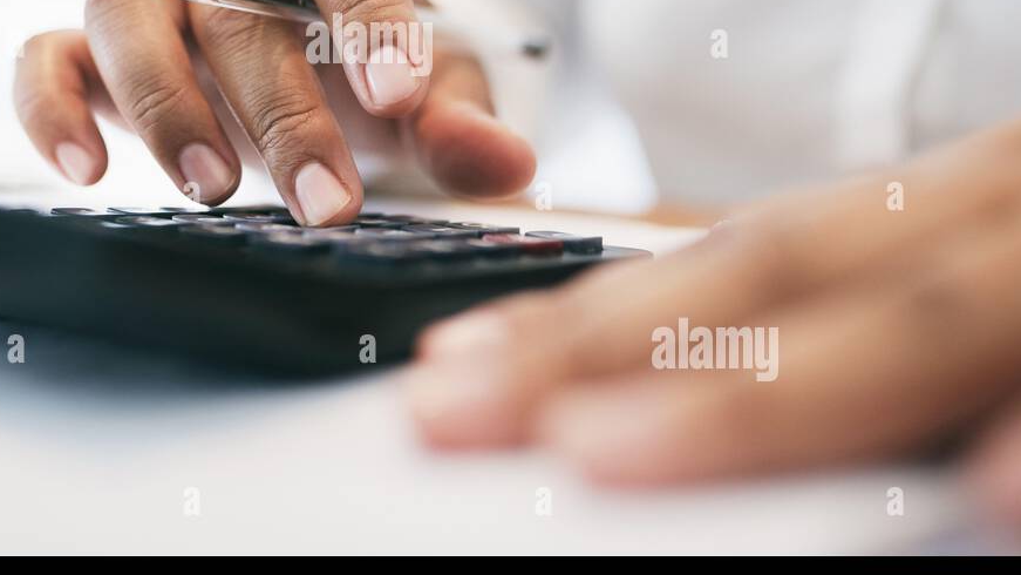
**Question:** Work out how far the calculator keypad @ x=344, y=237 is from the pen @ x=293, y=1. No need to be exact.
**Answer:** About 9 cm, straight-line.

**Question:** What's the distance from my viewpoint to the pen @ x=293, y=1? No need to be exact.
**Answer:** 38 cm.

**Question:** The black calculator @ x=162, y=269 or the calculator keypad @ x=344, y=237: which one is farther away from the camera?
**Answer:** I think the calculator keypad.

